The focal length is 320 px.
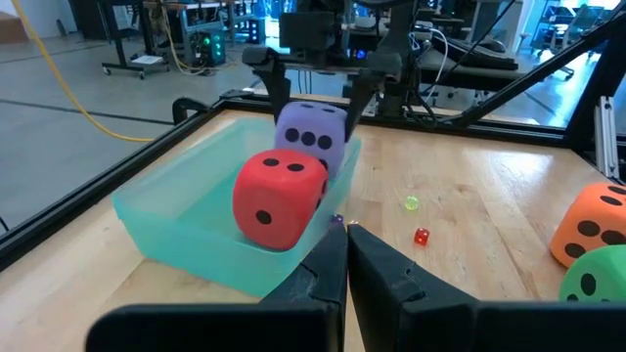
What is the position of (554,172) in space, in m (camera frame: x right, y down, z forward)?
(0.400, -0.012, 0.526)

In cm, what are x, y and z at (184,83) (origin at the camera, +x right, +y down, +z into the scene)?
(-164.0, -120.3, 394.6)

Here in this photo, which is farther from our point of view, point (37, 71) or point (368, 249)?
point (37, 71)

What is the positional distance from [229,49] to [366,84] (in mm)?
5877

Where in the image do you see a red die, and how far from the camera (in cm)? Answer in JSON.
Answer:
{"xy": [279, 198], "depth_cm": 29.8}

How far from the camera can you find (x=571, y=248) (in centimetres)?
31.9

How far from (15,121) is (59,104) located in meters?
0.500

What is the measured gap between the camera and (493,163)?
54.4 centimetres

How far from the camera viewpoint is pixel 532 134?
0.628 meters

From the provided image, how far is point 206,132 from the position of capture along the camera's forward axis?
58.9 cm

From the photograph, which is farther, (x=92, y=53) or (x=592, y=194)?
(x=92, y=53)

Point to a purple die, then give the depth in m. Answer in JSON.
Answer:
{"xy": [313, 138], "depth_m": 0.351}

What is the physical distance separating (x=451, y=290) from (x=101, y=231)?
1.271ft

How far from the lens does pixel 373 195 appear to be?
1.435 ft

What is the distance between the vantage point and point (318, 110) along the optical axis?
35.5cm

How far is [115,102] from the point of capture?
3.269 meters

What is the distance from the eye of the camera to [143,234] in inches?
11.70

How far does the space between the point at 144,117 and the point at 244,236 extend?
3.071 meters
